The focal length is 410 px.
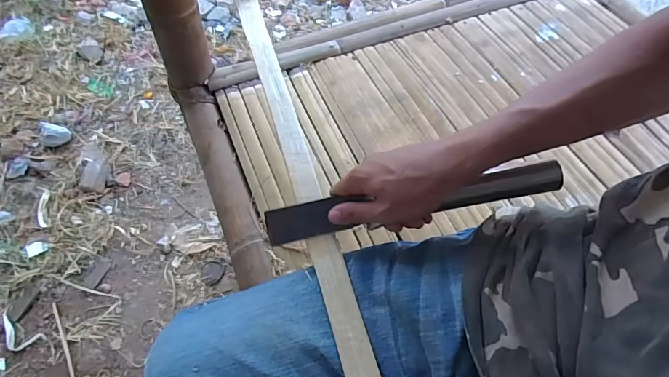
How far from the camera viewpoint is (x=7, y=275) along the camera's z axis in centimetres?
115.7

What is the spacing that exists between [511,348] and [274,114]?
340mm

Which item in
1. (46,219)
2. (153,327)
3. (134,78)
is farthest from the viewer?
(134,78)

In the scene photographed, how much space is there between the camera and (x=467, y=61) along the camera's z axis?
2.182ft

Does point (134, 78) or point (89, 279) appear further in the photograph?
point (134, 78)

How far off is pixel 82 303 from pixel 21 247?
26.3 centimetres

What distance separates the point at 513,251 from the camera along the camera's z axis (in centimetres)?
33.2

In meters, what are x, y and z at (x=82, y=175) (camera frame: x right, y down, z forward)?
(-0.800, -0.043, 1.307)

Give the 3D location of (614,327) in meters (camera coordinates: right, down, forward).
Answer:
(0.186, 0.093, 0.274)

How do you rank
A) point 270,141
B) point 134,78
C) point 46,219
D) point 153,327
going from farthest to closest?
1. point 134,78
2. point 46,219
3. point 153,327
4. point 270,141

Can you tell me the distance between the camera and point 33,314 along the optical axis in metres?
1.118

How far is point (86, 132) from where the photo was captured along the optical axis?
140.2 centimetres

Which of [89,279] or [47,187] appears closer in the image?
[89,279]

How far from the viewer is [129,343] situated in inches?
42.28

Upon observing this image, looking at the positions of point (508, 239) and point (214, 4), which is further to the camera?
point (214, 4)

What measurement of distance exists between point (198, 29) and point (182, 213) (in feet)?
2.632

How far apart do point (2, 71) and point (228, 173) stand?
4.975 ft

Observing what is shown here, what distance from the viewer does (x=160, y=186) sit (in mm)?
1312

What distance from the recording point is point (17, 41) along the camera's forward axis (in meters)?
1.590

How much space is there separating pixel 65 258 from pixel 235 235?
0.939 metres

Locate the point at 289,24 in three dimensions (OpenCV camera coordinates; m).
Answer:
(-0.184, -0.666, 1.672)

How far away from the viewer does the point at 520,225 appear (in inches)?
14.43

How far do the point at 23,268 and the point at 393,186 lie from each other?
1.260m
